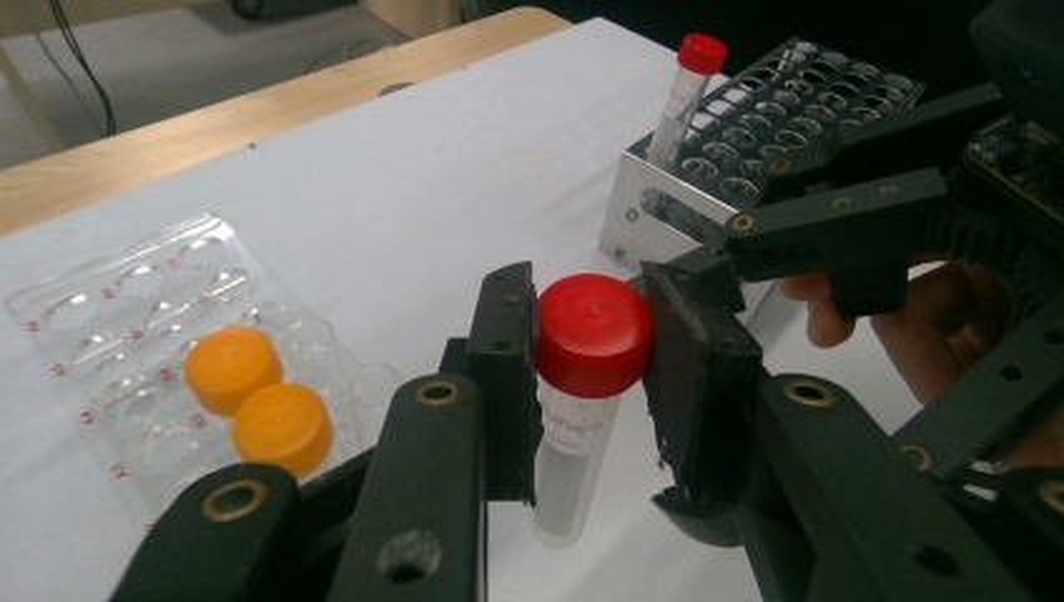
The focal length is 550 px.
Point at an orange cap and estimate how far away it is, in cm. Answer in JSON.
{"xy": [282, 427], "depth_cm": 12.2}
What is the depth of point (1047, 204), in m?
0.11
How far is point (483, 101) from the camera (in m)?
0.45
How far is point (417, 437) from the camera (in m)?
0.06
